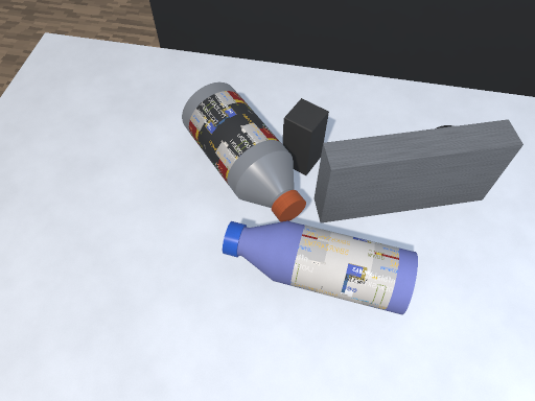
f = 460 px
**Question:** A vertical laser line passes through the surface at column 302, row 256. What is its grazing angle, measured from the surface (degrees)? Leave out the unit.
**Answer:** 64

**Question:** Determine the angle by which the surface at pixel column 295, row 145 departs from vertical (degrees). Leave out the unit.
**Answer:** 0

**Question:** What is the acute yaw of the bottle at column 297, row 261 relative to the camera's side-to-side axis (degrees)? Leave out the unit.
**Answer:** 16

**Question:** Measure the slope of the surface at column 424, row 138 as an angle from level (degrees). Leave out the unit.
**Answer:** 0

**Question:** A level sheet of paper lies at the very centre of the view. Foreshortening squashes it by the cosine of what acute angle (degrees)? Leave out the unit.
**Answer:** 32

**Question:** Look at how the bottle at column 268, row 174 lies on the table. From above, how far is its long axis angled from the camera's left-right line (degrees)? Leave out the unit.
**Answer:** 57

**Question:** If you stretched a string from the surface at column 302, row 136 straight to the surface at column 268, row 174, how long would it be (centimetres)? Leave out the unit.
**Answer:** 5

